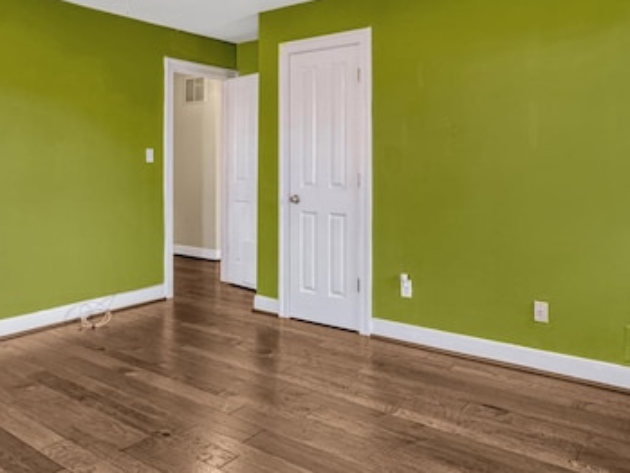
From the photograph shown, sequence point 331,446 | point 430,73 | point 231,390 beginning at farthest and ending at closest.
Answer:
point 430,73
point 231,390
point 331,446

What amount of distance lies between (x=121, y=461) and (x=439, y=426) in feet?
4.67

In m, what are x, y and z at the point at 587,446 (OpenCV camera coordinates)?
(1.16, 0.89, 2.56)

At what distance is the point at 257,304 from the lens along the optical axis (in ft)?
15.1

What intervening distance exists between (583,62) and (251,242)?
3312 mm

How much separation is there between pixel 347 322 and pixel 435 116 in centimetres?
162

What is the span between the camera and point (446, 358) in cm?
360

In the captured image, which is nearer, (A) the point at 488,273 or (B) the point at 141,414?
(B) the point at 141,414

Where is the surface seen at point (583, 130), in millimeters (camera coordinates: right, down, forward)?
(1479, -597, 3116)

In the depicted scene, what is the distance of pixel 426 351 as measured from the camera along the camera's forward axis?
3.74 m

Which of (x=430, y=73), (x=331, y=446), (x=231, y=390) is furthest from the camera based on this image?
(x=430, y=73)

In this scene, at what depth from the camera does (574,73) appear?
122 inches

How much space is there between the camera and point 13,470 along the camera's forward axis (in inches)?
85.3

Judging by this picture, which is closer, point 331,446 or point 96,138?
point 331,446

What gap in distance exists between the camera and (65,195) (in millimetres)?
4029

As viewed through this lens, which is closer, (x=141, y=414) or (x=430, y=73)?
(x=141, y=414)

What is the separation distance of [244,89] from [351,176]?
6.00 ft

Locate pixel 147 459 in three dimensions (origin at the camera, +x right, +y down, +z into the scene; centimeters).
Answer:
(-70, 91, 230)

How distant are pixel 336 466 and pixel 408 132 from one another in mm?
2218

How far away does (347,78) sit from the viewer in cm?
393

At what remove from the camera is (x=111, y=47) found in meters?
4.21

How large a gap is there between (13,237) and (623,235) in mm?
3842

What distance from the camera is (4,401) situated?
2753mm
